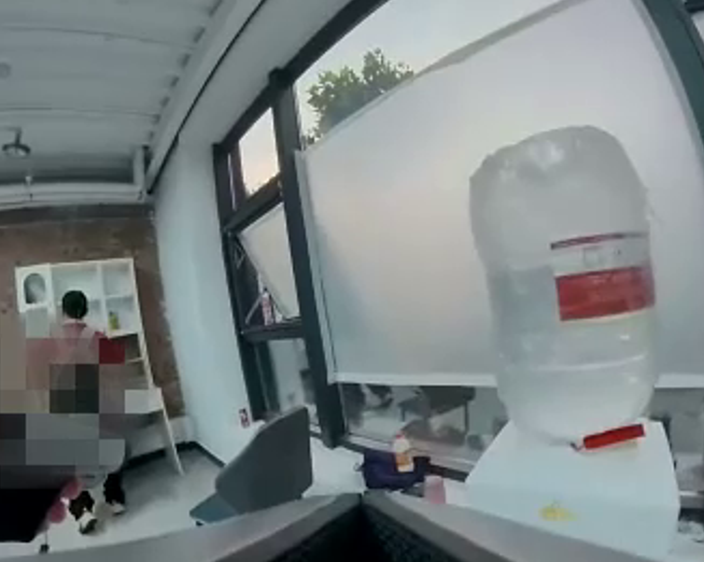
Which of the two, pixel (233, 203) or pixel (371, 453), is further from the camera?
Pixel (233, 203)
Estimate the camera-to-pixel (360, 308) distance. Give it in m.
Around 1.54 m
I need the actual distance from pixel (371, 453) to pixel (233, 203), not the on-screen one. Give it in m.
Around 2.06 m
